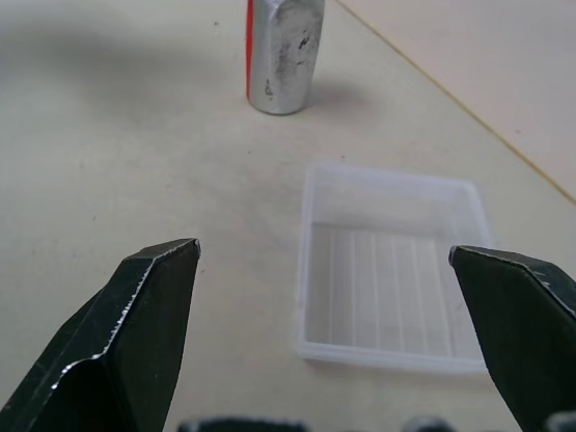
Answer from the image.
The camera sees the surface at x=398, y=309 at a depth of 0.230 meters.
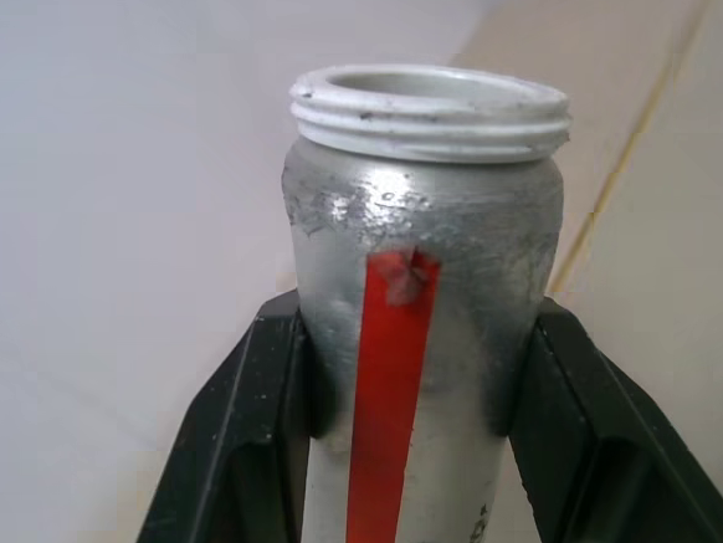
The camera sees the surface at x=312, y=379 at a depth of 0.079 meters.
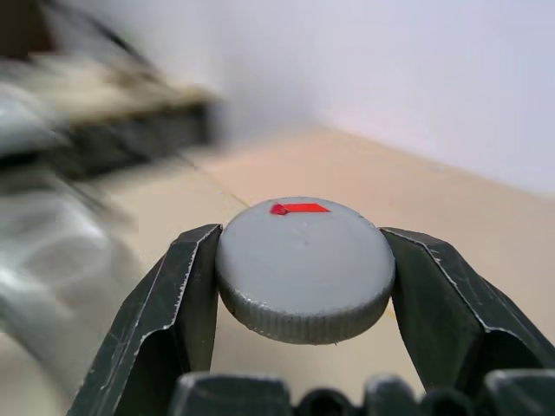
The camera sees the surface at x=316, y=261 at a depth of 0.085 meters.
